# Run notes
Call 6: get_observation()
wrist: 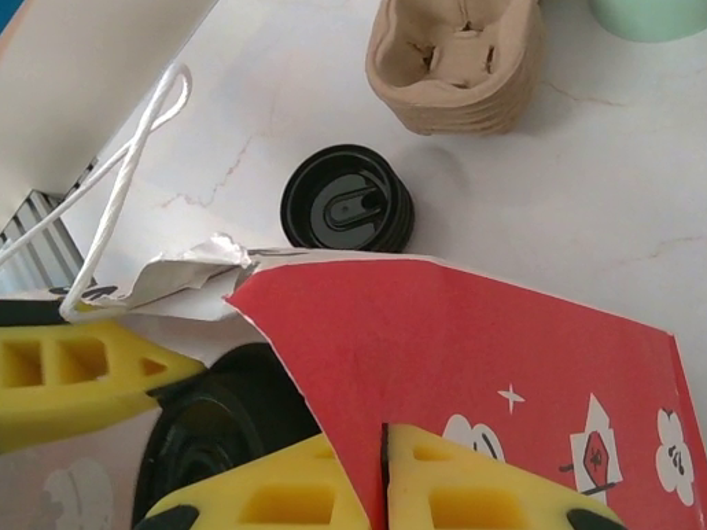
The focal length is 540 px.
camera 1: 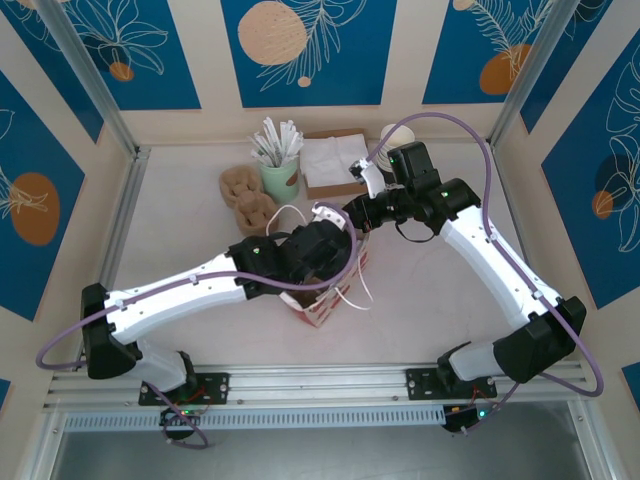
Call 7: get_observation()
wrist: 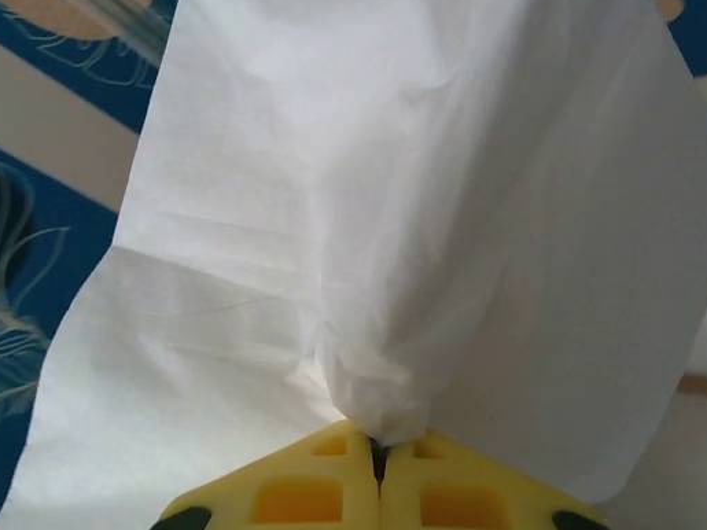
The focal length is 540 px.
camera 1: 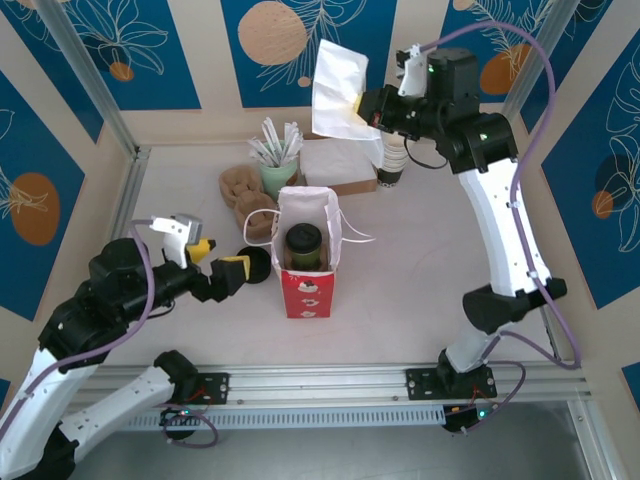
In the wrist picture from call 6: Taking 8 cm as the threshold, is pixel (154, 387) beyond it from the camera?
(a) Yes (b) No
a
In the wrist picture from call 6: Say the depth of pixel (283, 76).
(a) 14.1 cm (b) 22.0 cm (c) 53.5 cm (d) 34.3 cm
c
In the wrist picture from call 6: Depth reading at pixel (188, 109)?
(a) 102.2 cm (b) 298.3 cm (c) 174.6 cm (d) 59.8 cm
d
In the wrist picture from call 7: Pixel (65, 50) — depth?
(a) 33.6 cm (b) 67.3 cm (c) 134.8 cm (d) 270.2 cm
b
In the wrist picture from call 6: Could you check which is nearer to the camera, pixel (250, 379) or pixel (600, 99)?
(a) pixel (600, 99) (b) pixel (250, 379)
b
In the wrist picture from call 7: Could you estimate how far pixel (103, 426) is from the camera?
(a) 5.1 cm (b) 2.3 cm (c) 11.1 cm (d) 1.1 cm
c
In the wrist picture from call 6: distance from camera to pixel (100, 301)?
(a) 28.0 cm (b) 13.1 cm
b
